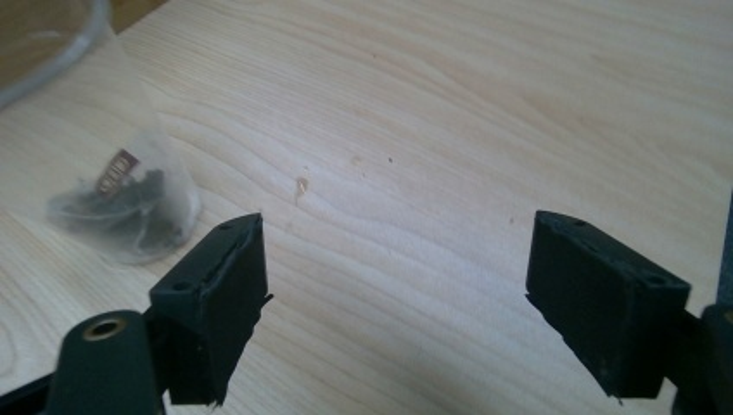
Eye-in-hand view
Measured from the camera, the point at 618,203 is 171 mm away.
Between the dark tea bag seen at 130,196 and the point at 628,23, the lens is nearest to the dark tea bag seen at 130,196.
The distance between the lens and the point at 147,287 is 159 mm.
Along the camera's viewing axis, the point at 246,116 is 208 mm out.
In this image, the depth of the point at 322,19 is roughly 253 mm.
